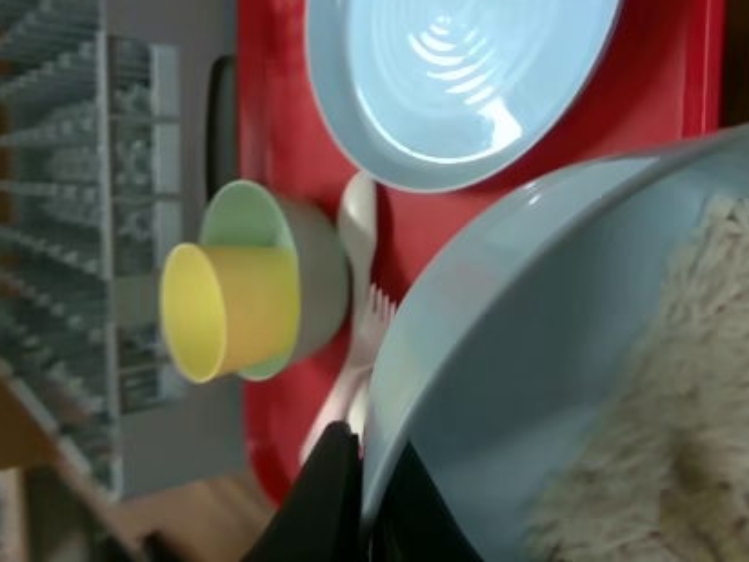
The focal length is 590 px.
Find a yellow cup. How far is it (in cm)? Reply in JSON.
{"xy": [229, 291], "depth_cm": 29.6}
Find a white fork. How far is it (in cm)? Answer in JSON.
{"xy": [339, 399], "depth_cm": 34.7}
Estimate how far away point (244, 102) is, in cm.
40.7
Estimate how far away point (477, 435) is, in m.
0.114
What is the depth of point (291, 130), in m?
0.388
